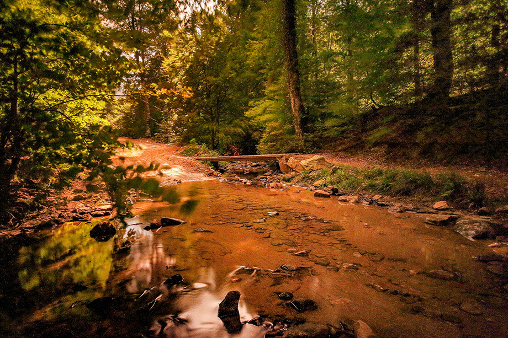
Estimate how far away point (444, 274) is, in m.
2.738
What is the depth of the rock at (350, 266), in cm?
302.1
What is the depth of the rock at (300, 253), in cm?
343.5
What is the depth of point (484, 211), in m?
4.406
